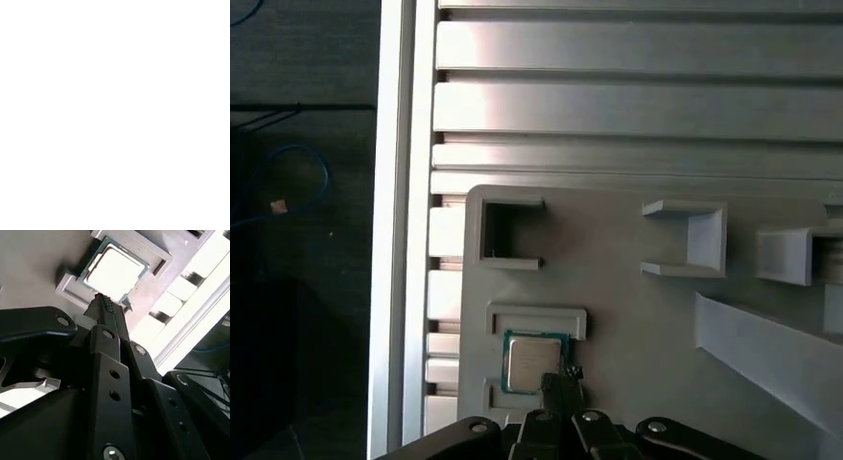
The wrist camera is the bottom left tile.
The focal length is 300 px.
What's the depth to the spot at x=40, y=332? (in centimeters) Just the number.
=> 10
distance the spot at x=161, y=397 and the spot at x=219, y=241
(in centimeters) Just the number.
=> 17
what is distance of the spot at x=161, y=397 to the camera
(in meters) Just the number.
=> 0.10
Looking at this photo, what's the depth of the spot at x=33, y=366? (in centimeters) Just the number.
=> 11
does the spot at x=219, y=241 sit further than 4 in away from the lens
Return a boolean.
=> true
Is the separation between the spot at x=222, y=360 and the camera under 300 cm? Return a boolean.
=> true
